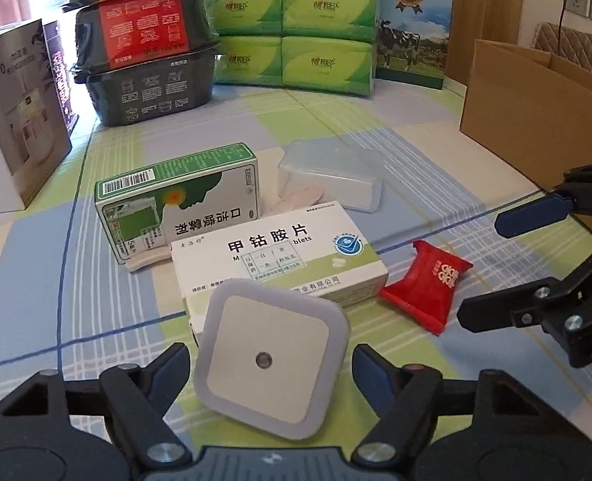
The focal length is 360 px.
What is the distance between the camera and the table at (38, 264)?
9.4 in
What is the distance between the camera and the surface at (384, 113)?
18.0 in
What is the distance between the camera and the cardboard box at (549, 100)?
11.1 in
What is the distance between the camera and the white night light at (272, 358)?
5.8 in
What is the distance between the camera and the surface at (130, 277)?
9.2 in
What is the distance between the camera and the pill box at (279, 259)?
8.5 in
